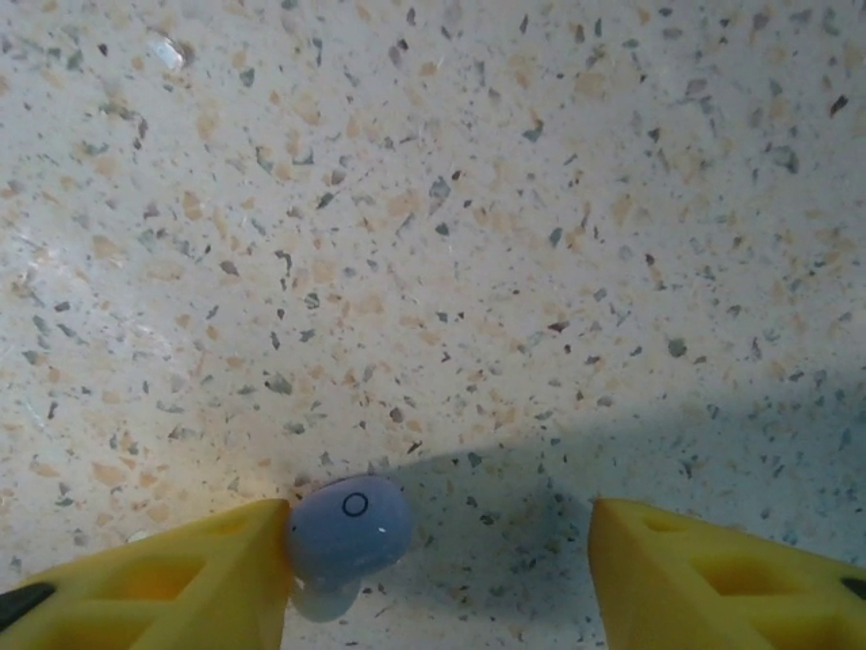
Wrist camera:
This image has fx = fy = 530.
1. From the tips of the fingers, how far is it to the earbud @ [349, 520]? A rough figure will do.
2 cm
